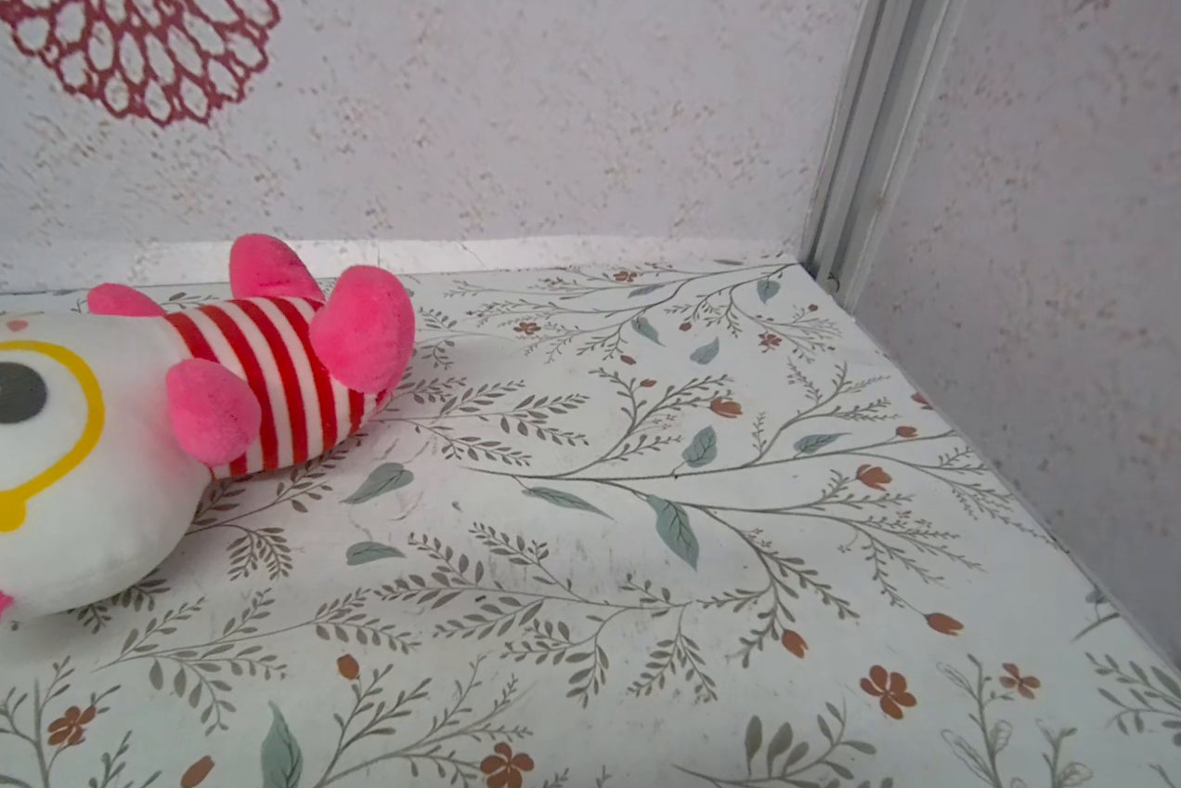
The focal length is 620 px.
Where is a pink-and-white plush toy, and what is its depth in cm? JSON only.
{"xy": [45, 451], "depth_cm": 18.3}
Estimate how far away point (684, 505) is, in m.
0.267
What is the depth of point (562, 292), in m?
0.402
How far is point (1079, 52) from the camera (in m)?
0.295
